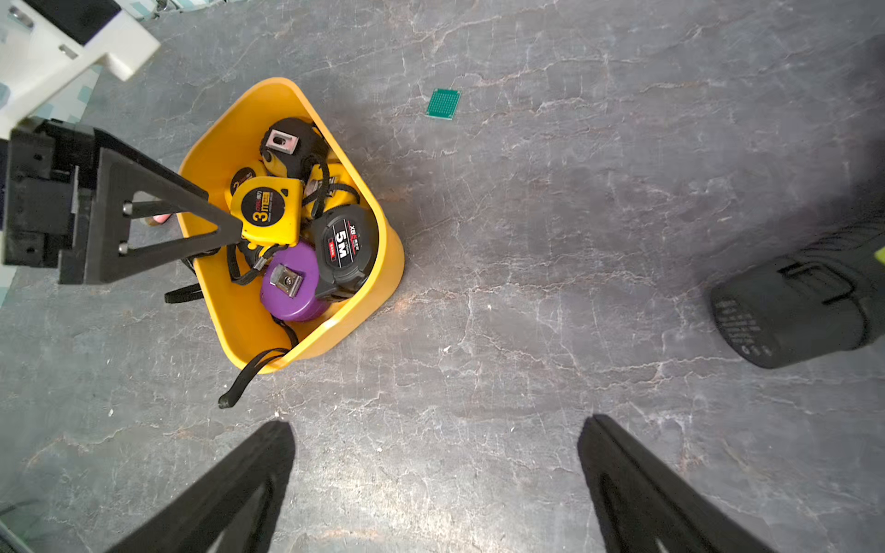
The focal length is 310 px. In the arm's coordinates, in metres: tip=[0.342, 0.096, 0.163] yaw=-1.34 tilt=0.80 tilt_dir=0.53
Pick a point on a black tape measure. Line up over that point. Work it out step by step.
Black tape measure: pixel (345, 227)
Going straight down, the gripper lands at: (496, 397)
Offset right in the picture: about -0.116 m
Offset up in the picture: about 0.127 m
Picture right, in the arm's axes = (cos(yaw), sin(yaw)) = (cos(-1.34), sin(-1.34)) = (0.229, -0.973)
Picture up, in the arm's axes = (-sin(yaw), cos(yaw)) = (0.973, 0.229)
Move = offset right * picture right + offset up * picture up = -0.116 * (0.229, -0.973) + 0.127 * (0.973, 0.229) = (0.097, 0.142) m
New position = tip + move = (0.342, 0.096) + (0.097, 0.142) = (0.439, 0.238) m
Length of the move = sqrt(0.097^2 + 0.142^2) = 0.172 m
Lined up to begin with (within 0.02 m)? 0.172 >= 0.02, so no
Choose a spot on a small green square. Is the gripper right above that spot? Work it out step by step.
Small green square: pixel (444, 100)
Going straight down, the gripper lands at: (496, 397)
Offset right in the picture: about -0.037 m
Offset up in the picture: about 0.260 m
Picture right, in the arm's axes = (cos(yaw), sin(yaw)) = (cos(-1.34), sin(-1.34)) = (0.229, -0.973)
Picture up, in the arm's axes = (-sin(yaw), cos(yaw)) = (0.973, 0.229)
Move = offset right * picture right + offset up * picture up = -0.037 * (0.229, -0.973) + 0.260 * (0.973, 0.229) = (0.245, 0.096) m
New position = tip + move = (0.342, 0.096) + (0.245, 0.096) = (0.587, 0.192) m
Length of the move = sqrt(0.245^2 + 0.096^2) = 0.263 m
Lined up (within 0.02 m)? 0.263 >= 0.02, so no
